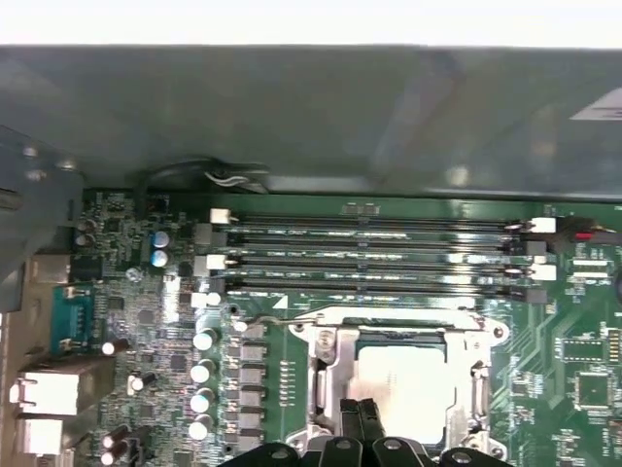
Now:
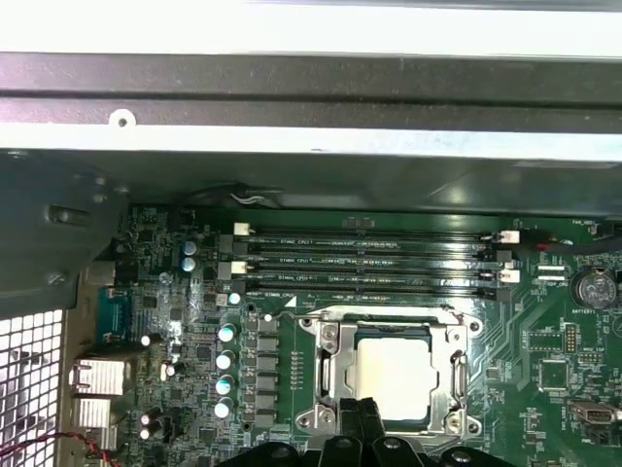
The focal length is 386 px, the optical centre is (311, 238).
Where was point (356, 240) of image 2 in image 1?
[357, 230]
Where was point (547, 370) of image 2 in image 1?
[585, 384]
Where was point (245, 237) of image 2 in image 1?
[226, 227]
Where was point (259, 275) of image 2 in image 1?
[242, 271]
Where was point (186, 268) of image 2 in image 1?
[156, 262]
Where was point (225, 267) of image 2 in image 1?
[202, 261]
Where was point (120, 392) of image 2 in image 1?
[73, 412]
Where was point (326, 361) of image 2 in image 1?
[321, 373]
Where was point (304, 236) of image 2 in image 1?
[296, 226]
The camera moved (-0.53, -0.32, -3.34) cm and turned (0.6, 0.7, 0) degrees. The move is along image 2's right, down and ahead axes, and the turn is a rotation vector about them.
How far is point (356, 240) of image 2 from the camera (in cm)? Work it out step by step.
Same point in image 1: (357, 230)
Lens distortion: small
Without the rotation = (357, 230) rotated by (-0.6, -0.7, 0) degrees = (352, 234)
Disparity in y = 234 - 240 = -6 px, too small to triangulate
Estimated depth: about 21.7 cm
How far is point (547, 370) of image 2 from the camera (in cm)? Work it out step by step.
Same point in image 1: (585, 384)
Lens distortion: small
Without the rotation = (585, 384) rotated by (-0.6, -0.7, 0) degrees = (579, 387)
Disparity in x = 579 - 547 = 32 px
Pixels from centre = 579 - 311 = 268 px
Depth = (focal length * move right - pixels from centre * move ahead) / disparity = (386 * (-0.53) - 268 * (-3.34)) / 32 = (-204.58 - (-895.12)) / 32 = 690.54 / 32 = 21.6 cm
